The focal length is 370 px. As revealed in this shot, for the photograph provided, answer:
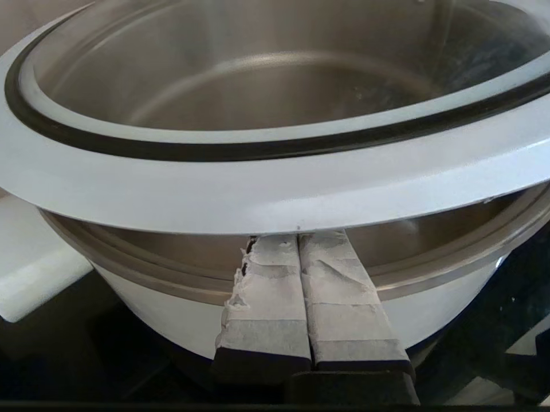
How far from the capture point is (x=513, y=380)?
0.23 metres

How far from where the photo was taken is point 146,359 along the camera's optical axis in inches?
9.06

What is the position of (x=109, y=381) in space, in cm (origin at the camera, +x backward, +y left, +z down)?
(-22.3, 10.3, 10.9)

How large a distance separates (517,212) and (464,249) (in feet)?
0.08

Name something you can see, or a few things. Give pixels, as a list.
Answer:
- pot (168,309)

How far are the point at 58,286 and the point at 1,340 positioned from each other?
0.365 feet

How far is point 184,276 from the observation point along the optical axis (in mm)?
129

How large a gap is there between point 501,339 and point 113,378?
0.25m

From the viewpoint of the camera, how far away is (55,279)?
17.7 cm

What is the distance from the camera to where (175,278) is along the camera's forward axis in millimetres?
129

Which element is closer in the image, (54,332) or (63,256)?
(63,256)

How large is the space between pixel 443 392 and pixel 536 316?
8.8cm

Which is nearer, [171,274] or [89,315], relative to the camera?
[171,274]

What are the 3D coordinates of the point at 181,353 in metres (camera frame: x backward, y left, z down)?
(-0.229, 0.059, 0.093)

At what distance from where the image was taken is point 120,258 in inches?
5.32

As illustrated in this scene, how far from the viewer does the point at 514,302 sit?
0.852ft

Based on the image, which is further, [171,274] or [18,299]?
[18,299]

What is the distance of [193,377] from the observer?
0.736 feet
